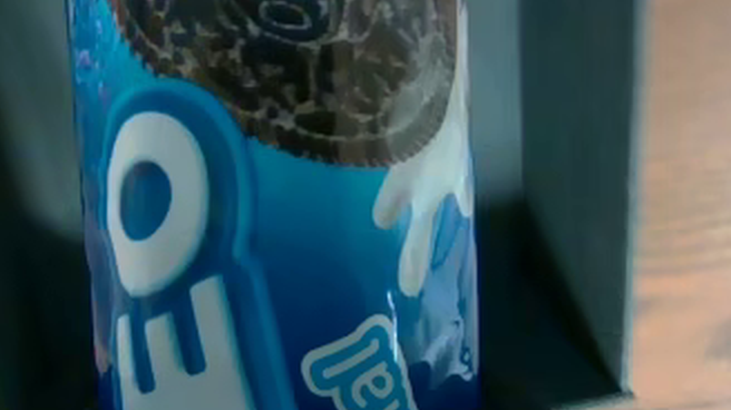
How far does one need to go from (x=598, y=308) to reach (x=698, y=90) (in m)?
0.11

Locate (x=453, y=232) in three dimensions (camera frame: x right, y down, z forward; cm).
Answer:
(0.9, 0.3, 7.5)

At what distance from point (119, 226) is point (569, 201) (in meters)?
0.20

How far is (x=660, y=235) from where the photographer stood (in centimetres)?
32.0

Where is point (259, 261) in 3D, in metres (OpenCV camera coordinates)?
(-0.010, 0.005, 0.065)

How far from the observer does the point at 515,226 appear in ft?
0.98

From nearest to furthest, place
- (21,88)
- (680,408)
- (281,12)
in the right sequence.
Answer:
(281,12) < (21,88) < (680,408)

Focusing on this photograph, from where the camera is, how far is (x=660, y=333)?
1.132 ft

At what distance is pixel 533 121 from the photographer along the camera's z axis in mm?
264

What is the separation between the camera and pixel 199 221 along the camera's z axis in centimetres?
6.5

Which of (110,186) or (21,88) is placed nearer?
(110,186)

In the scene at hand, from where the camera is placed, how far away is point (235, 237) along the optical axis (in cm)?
6.5

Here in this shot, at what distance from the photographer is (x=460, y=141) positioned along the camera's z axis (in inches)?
2.96

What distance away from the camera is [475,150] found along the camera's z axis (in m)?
0.28

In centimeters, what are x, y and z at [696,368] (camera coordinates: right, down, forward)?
(15.1, 7.4, 36.0)

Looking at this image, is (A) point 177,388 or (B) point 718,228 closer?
(A) point 177,388

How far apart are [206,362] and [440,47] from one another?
0.04 meters

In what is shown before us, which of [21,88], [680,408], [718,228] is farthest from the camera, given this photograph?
[680,408]

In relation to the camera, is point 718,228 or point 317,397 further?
point 718,228

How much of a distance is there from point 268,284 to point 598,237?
18.5 cm

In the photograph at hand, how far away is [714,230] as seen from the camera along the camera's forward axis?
32.5 centimetres

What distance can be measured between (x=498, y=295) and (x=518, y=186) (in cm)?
4.3
